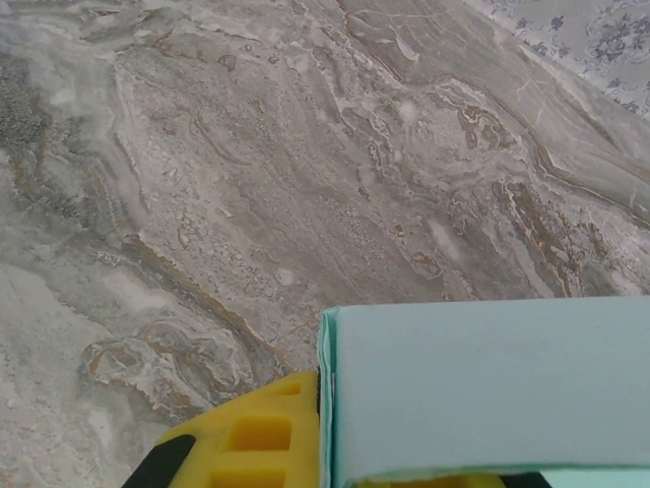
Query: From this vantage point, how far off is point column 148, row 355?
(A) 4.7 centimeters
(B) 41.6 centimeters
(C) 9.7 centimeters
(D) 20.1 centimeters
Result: D
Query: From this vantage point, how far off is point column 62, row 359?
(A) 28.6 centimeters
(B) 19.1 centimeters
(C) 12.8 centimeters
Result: B
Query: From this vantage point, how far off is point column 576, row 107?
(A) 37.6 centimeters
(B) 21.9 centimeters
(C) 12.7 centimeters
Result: A
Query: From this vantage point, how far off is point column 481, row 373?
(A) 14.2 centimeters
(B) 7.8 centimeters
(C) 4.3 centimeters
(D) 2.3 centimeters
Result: B
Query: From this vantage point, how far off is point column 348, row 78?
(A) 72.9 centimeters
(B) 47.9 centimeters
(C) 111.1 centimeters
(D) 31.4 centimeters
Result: D
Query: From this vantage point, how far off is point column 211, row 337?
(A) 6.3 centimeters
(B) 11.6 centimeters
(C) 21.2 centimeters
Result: C
